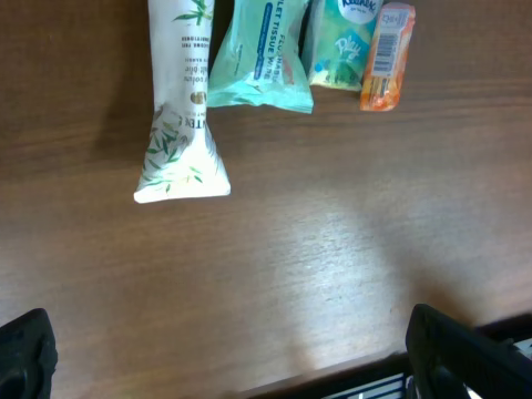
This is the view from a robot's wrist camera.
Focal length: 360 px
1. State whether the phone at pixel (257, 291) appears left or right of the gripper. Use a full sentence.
I can't tell, because I don't see any phone.
